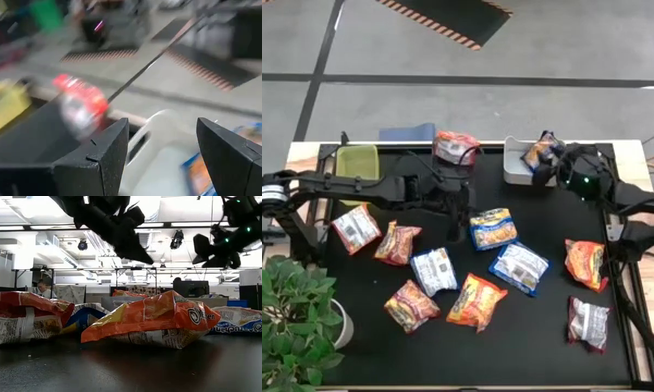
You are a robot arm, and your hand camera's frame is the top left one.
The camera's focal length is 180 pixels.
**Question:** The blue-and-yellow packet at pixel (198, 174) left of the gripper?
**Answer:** no

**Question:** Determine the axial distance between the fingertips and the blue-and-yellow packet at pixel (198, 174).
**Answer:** 0.102 m

